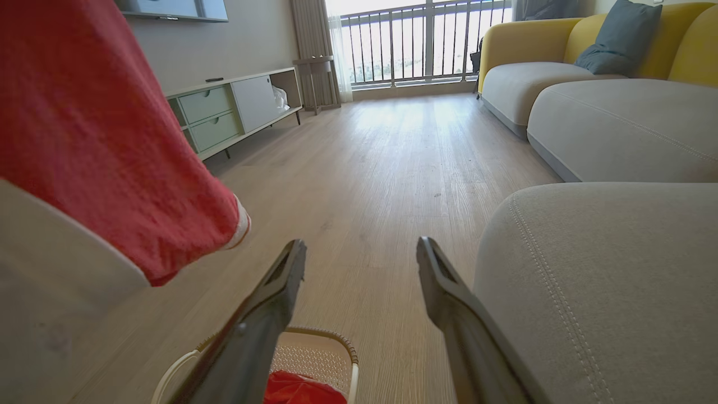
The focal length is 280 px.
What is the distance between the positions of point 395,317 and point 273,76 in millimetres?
2284

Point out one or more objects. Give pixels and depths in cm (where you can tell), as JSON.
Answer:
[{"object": "balcony window", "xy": [421, 38]}, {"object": "lifted garment", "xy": [95, 129]}, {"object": "seat", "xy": [605, 280], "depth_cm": 26.2}, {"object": "low cabinet", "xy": [236, 110], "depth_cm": 173.5}, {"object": "basket", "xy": [331, 350]}]

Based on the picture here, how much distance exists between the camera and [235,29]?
2.239 m

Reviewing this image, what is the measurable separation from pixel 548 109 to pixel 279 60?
2.560 m

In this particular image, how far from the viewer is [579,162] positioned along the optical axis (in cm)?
94.3

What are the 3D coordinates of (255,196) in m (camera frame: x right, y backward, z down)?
(-0.508, -1.385, -0.028)

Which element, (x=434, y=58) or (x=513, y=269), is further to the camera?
(x=434, y=58)

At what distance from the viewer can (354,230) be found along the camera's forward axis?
1.027 m

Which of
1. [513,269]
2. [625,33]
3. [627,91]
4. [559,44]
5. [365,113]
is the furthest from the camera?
[365,113]

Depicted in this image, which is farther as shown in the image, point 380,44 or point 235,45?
point 380,44

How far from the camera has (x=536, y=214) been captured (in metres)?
0.396

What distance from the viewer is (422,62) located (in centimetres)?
326.9

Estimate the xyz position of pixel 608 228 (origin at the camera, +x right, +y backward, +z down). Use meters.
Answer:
(0.294, -0.320, 0.031)

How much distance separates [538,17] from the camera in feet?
8.333

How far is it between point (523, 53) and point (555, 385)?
2600 mm

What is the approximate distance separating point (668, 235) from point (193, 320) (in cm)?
95.8

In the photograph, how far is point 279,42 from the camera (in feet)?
9.354

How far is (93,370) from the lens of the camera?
651 mm
